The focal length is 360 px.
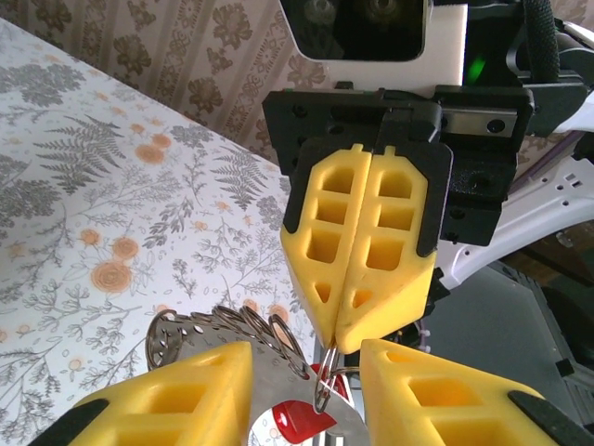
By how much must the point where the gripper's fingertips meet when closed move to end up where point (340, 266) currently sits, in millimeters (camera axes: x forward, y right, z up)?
(18, 11, 21)

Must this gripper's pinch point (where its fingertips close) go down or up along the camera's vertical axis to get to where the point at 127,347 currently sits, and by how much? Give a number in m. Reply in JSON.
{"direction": "down", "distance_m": 0.088}

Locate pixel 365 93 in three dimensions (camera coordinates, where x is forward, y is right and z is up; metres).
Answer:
(0.142, 0.026, 0.051)

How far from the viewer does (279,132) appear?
15.6 centimetres

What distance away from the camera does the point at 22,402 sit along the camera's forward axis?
28.9cm

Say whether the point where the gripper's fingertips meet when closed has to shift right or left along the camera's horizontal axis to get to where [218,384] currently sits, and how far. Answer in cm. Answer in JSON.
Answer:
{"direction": "left", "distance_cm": 1.7}

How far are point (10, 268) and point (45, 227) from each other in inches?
2.27

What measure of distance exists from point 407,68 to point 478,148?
0.043 meters

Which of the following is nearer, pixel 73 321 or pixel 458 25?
pixel 458 25

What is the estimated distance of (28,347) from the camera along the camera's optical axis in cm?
31.3

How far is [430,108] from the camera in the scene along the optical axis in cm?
13.0

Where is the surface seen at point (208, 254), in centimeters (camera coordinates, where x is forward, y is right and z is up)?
(47.4, -12.0, -4.0)

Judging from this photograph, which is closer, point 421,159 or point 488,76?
point 421,159

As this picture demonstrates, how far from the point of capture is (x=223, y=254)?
1.591ft

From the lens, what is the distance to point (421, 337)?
0.556 meters

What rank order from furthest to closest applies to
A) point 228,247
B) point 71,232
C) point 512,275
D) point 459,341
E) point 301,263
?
point 512,275 → point 459,341 → point 228,247 → point 71,232 → point 301,263

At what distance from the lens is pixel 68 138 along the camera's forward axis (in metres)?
0.478

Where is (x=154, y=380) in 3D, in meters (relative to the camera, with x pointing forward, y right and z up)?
(0.071, -0.029, -0.031)

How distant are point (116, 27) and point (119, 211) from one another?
37.4 cm

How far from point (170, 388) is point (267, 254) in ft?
1.494

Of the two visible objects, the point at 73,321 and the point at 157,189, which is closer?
the point at 73,321

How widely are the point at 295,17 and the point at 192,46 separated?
0.594 m

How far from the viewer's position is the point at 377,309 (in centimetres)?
10.5

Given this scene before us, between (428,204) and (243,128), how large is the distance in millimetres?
641

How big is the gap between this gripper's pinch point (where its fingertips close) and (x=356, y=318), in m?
0.020

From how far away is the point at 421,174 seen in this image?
4.63 inches

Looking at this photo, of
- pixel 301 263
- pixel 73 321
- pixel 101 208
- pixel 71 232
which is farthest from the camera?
pixel 101 208
